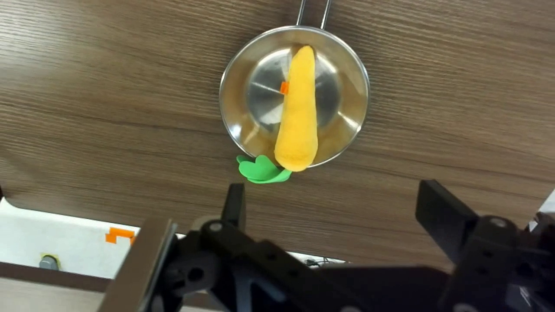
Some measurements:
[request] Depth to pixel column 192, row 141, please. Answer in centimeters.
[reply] 34.5 centimeters.
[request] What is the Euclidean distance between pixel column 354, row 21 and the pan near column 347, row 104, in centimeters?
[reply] 7.2 centimeters.
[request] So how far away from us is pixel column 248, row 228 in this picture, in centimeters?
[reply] 40.5 centimeters.
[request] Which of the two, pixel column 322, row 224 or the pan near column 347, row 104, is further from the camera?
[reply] Pixel column 322, row 224.
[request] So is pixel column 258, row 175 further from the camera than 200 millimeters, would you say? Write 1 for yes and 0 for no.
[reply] 1
